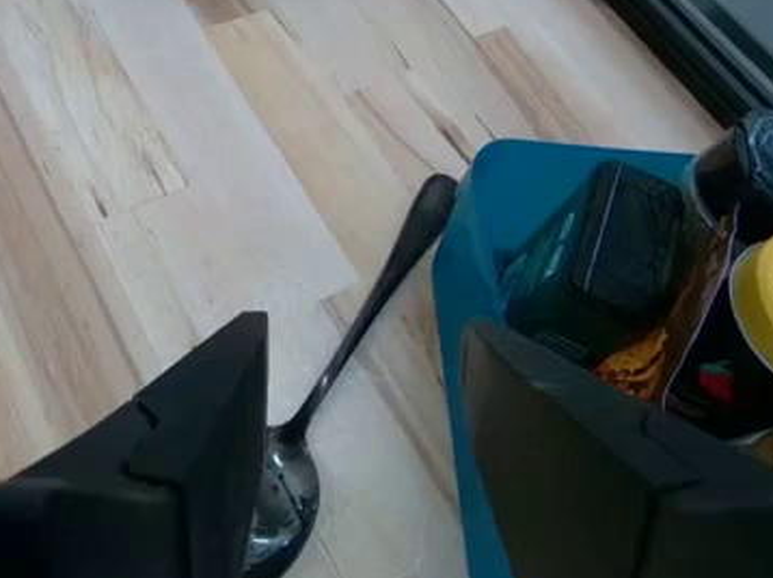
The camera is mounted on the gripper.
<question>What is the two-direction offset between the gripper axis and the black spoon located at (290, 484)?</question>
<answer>Left: 1.4 cm, down: 10.7 cm.</answer>
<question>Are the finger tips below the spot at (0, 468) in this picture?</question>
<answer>No.</answer>
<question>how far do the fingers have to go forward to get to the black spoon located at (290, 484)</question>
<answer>About 9.3 cm.</answer>
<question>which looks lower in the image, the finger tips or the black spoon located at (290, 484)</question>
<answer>The black spoon located at (290, 484).</answer>
